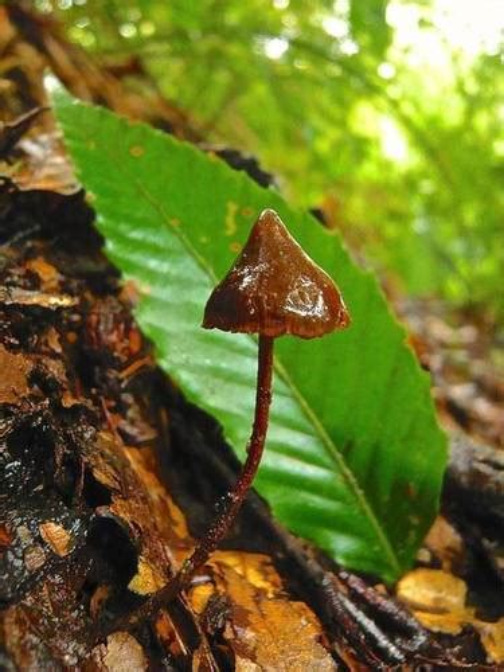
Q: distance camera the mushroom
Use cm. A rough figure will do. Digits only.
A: 14
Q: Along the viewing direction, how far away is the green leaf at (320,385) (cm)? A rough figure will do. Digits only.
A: 17
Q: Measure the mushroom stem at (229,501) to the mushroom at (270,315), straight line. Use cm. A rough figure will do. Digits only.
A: 3
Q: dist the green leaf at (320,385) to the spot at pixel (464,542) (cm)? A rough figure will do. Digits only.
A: 4
